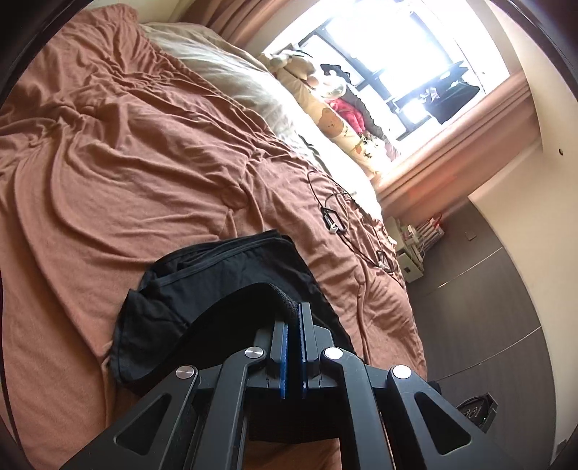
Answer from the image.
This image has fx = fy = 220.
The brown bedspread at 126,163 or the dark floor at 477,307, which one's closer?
the brown bedspread

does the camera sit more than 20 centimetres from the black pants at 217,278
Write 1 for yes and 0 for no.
1

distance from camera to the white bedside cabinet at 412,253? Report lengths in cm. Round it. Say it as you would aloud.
one hundred fifty centimetres

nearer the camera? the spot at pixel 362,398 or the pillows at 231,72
the spot at pixel 362,398

